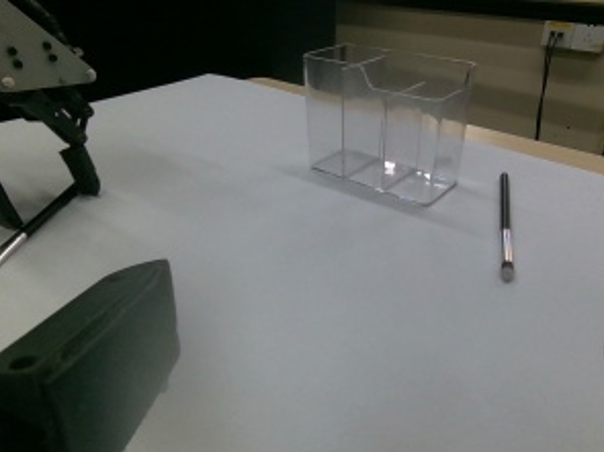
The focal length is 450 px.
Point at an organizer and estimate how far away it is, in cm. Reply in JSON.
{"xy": [385, 97], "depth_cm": 32.7}
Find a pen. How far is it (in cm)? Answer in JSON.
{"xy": [506, 268], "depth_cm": 27.9}
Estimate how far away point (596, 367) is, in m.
0.221
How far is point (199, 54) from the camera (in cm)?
104.8
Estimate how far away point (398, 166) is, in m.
0.350
